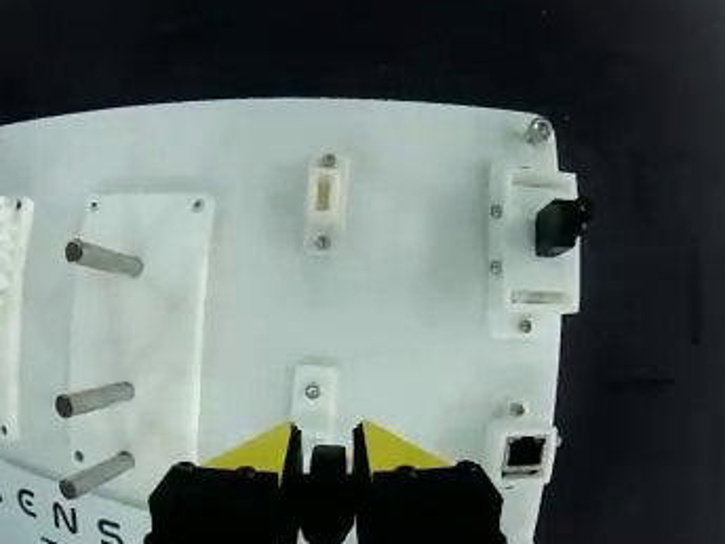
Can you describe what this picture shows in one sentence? A black and yellow gripper is held above a white board fitted with metal pegs, small screwed-on white fixtures, a black plug-like part and a square port.
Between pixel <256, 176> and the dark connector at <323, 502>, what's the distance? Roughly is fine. 127 mm
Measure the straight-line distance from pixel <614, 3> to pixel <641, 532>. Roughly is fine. 281 mm
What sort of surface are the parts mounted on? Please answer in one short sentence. They are mounted on a smooth white board set against a dark background.
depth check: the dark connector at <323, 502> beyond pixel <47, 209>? No
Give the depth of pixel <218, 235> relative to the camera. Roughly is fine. 168 mm
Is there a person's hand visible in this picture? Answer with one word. No
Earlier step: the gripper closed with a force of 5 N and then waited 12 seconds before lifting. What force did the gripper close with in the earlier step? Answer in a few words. A force of 5 N
